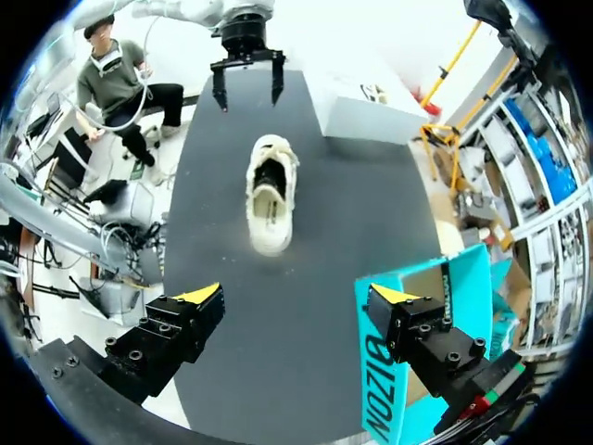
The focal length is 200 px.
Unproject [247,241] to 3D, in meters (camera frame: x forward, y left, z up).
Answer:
(0.374, 0.098, -0.043)

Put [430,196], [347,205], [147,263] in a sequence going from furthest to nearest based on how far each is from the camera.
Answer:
1. [430,196]
2. [147,263]
3. [347,205]

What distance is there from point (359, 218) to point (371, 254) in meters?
0.085

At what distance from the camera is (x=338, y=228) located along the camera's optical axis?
0.412 m

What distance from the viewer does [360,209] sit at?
437 mm

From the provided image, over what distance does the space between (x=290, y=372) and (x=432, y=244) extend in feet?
1.520

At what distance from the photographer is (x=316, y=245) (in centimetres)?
39.2

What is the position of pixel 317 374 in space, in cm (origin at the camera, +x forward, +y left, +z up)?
(29.8, -3.9, -30.5)

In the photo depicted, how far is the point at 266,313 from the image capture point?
331mm

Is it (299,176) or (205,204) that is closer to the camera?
(205,204)

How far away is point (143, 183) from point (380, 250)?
157.6 cm

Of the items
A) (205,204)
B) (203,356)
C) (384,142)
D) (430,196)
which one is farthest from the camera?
(430,196)

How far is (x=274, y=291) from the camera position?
1.142ft

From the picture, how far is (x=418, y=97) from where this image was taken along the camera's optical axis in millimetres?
1599

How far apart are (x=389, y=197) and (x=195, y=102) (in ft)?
6.252

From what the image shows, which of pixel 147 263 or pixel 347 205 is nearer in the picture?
pixel 347 205

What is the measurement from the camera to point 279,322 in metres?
0.329

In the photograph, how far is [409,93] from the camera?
1.510ft

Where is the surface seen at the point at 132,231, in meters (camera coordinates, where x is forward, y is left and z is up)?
(0.863, 0.985, -0.069)

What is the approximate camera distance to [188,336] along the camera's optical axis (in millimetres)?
65

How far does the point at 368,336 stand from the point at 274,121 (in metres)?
0.559

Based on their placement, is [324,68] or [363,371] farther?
[324,68]

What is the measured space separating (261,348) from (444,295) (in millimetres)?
461
